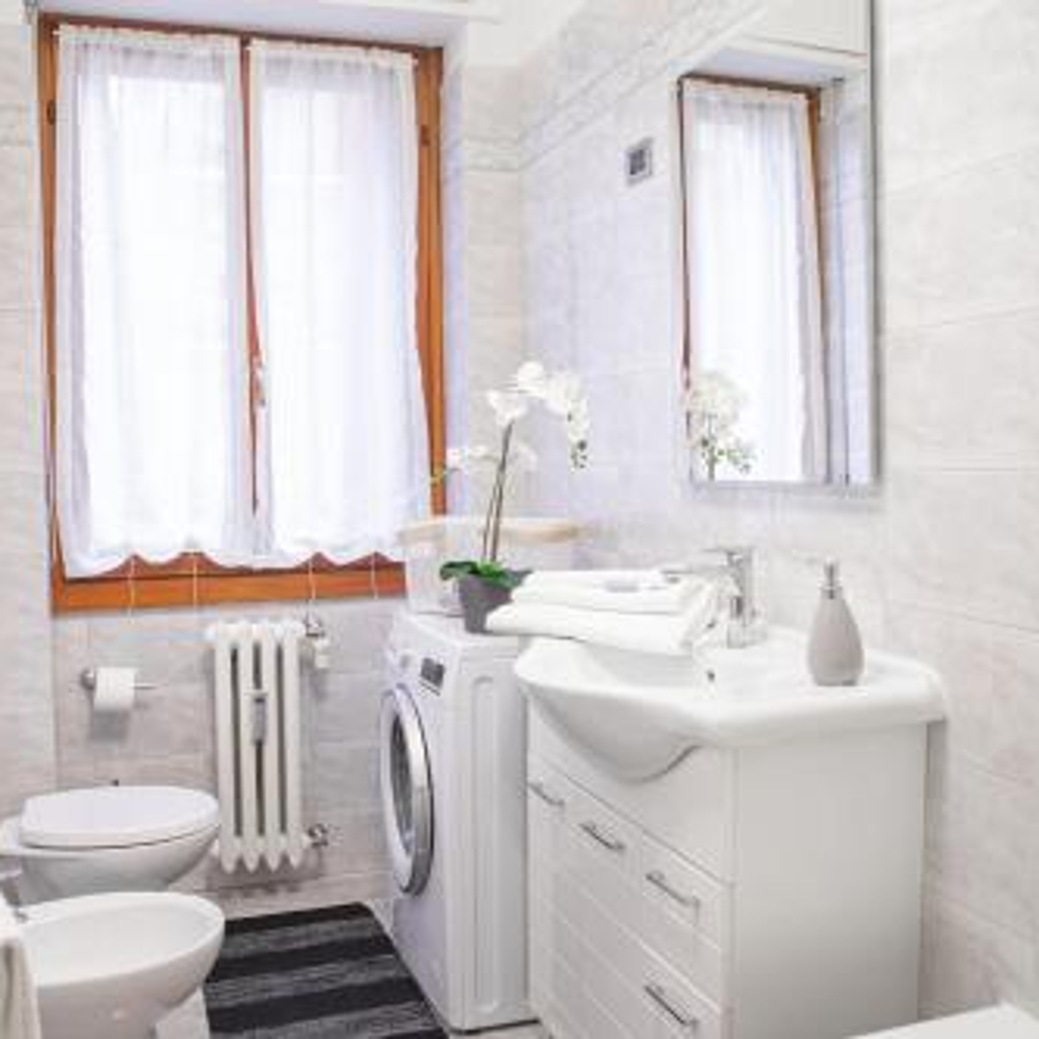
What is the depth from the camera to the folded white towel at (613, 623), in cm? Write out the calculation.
Opposite edges: (487, 629), (715, 610)
Real size across the line of sight ≈ 36.7 cm
Size in pixels = √((715 - 487)² + (629 - 610)²) = 229 px
Focal length ≈ 1180 px
Depth = focal length × real size / size in pixels = 1180 × 36.7 / 229 = 189.1 cm
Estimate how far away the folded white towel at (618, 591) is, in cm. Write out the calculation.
Opposite edges: (513, 592), (698, 591)
Real size across the line of sight ≈ 31.7 cm
Size in pixels = √((698 - 513)² + (592 - 591)²) = 185 px
Depth = focal length × real size / size in pixels = 1180 × 31.7 / 185 = 202.2 cm
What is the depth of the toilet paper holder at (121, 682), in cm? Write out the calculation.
Opposite edges: (80, 683), (151, 683)
Real size across the line of sight ≈ 18.4 cm
Size in pixels = 151 - 80 = 71 px
Depth = focal length × real size / size in pixels = 1180 × 18.4 / 71 = 305.8 cm
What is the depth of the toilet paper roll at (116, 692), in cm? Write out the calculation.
Opposite edges: (91, 689), (136, 689)
Real size across the line of sight ≈ 11.5 cm
Size in pixels = 136 - 91 = 45 px
Depth = focal length × real size / size in pixels = 1180 × 11.5 / 45 = 301.6 cm
